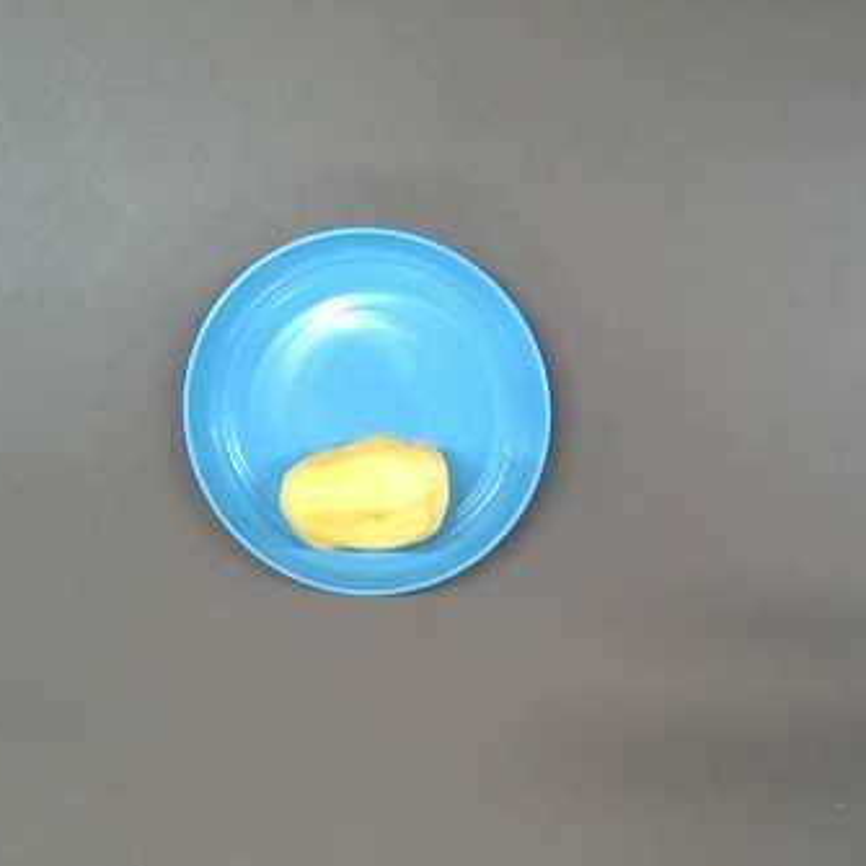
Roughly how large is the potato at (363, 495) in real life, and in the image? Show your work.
Actual size ≈ 8.9 cm
Opposite edges: (280, 495), (448, 495)
Apparent size = 448 - 280 = 168 px
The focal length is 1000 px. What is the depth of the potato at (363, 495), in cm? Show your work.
Depth = focal length · actual size / apparent size = 1000 · 8.9 / 168 = 53.0 cm
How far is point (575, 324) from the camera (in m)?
0.560
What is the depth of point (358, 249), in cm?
53.7
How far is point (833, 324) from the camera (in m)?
0.565
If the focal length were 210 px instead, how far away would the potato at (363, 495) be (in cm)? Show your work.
Depth = focal length · actual size / apparent size = 210 · 8.9 / 168 = 11.1 cm
